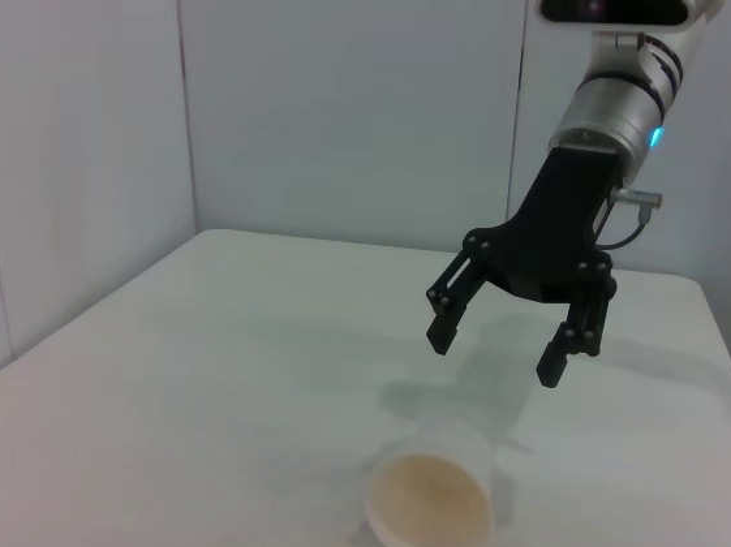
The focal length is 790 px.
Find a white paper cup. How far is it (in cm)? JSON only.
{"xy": [429, 498], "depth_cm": 50.4}
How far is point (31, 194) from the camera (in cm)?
66.9
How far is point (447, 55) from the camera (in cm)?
84.3
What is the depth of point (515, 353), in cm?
71.1
